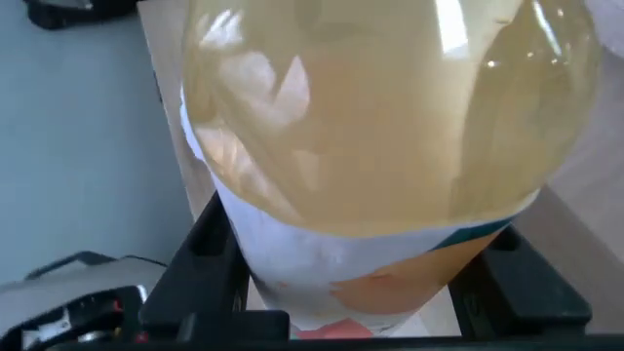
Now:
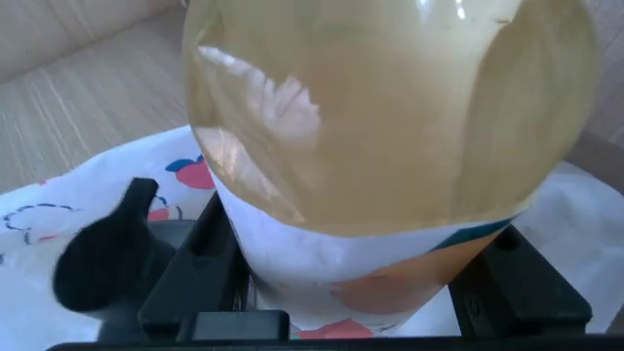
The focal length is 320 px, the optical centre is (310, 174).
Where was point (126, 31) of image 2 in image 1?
out of view
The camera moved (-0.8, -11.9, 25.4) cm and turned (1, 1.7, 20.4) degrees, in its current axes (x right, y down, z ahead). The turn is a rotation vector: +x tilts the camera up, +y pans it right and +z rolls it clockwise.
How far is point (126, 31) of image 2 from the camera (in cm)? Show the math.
Same point in image 1: out of view, so can't triangulate
Depth ≈ 42.7 cm
